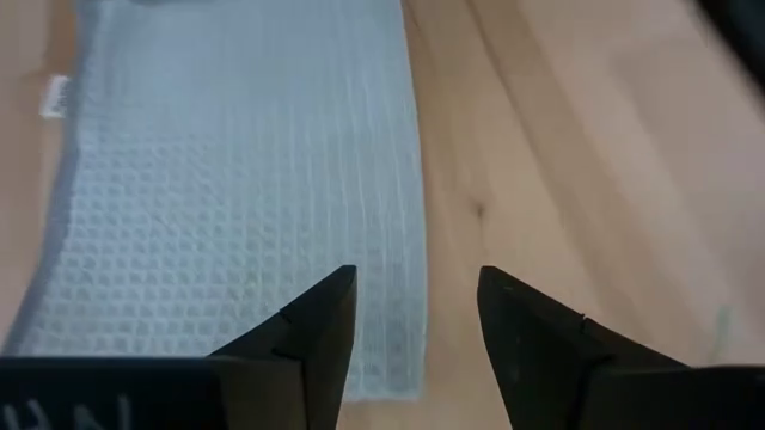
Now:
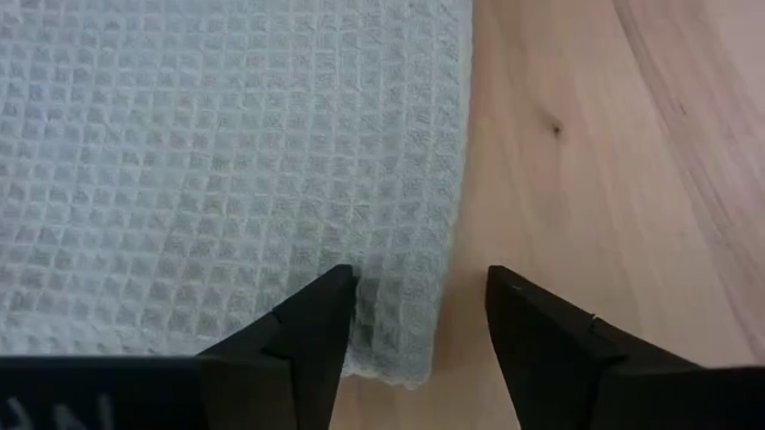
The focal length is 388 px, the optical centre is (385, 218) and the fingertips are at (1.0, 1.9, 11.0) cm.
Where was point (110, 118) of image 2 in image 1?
[167, 220]
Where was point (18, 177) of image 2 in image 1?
[104, 269]
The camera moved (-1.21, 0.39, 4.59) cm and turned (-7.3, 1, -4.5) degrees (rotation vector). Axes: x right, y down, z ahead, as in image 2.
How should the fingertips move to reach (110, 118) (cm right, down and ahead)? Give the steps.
Same point in image 1: (167, 220)
Lens distortion: small
With the camera's turn undone = (167, 220) rotated by (7.3, -1, 4.5) degrees = (158, 152)
Parallax in x = 158 - 110 = 48 px
Pixels from centre = 158 - 385 = -227 px
Depth = (focal length * move right - pixels from centre * move ahead) / parallax = (388 * (-1.21) - (-227) * 4.59) / 48 = (-469.48 - (-1041.93)) / 48 = 572.45 / 48 = 11.9 cm
Right of the camera: about -8.6 cm
Down from the camera: about -3.1 cm
From the fingertips = (right, down, depth) - fingertips = (-8.6, -3.1, 11.9) - (1.0, 1.9, 11.0) = (-9.6, -5.0, 0.9) cm
Between the fingers? no
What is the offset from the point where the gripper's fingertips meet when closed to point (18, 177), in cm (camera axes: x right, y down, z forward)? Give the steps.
Same point in image 1: (104, 269)
Lens distortion: small
With the camera's turn undone = (104, 269) rotated by (7.3, -1, 4.5) degrees = (94, 197)
Parallax in x = 94 - 18 = 76 px
Pixels from centre = 94 - 385 = -291 px
Depth = (focal length * move right - pixels from centre * move ahead) / parallax = (388 * (-1.21) - (-291) * 4.59) / 76 = (-469.48 - (-1335.69)) / 76 = 866.21 / 76 = 11.4 cm
Right of the camera = (x - centre x) * depth / focal length = (18 - 385) * 11.4 / 388 = -10.8 cm
Down from the camera = (y - centre y) * depth / focal length = (177 - 218) * 11.4 / 388 = -1.2 cm
From the fingertips = (right, down, depth) - fingertips = (-10.8, -1.2, 11.4) - (1.0, 1.9, 11.0) = (-11.8, -3.1, 0.4) cm
Between the fingers? no
